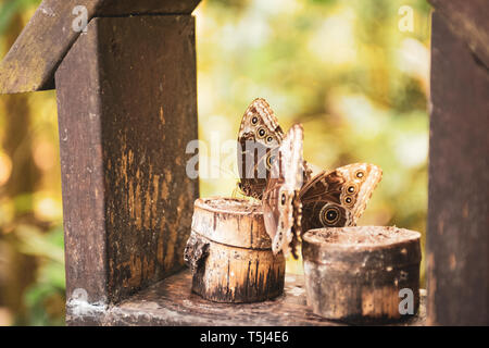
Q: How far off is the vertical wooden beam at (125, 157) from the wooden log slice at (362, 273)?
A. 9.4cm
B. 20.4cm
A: B
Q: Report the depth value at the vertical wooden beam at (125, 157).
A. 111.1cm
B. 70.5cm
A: B
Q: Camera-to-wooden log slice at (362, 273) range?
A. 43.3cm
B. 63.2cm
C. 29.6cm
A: B
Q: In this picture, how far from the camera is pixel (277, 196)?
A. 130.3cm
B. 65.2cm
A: B
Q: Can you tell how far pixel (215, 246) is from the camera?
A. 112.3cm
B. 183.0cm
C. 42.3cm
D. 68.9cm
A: D
